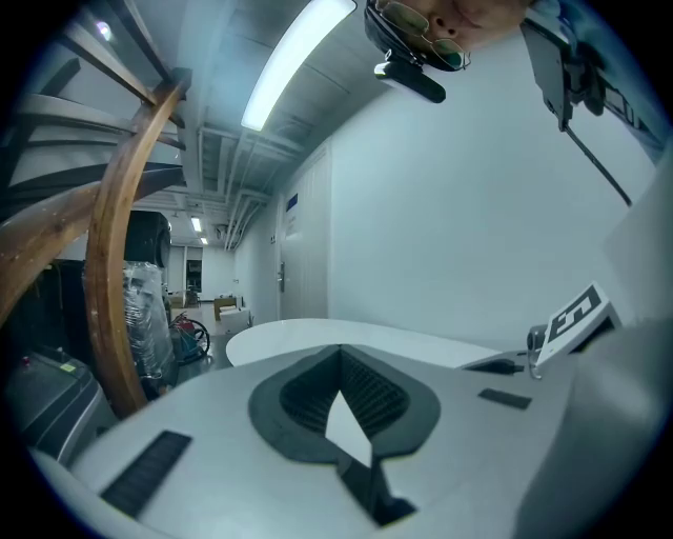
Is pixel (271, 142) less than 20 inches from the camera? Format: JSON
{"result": false}
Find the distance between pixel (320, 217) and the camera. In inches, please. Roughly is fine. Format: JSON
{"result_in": 42}
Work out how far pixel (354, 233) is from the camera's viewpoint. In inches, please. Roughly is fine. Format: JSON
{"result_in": 33}
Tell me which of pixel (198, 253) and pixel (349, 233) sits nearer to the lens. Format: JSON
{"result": "pixel (349, 233)"}
